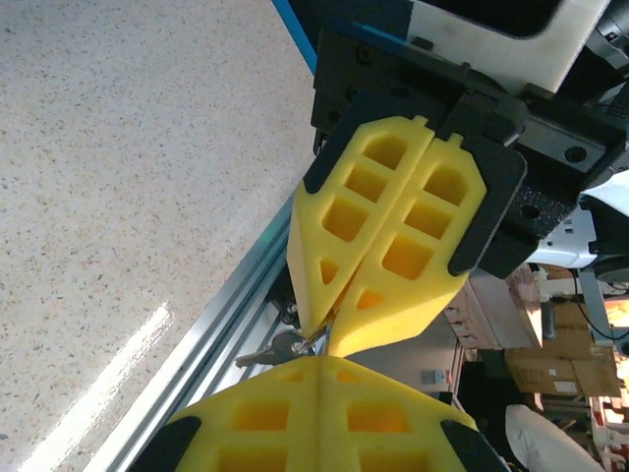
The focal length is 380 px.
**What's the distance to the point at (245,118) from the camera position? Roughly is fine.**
Roughly 50 cm from the viewpoint.

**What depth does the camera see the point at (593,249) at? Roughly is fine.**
About 38 cm.

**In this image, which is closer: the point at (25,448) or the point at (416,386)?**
The point at (25,448), I think.

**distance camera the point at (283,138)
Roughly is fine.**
Looks like 55 cm.

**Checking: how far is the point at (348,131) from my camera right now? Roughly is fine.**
I'd estimate 11 cm.

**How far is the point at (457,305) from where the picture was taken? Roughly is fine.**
About 83 cm.

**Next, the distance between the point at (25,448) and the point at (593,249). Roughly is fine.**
Straight line: 51 cm.

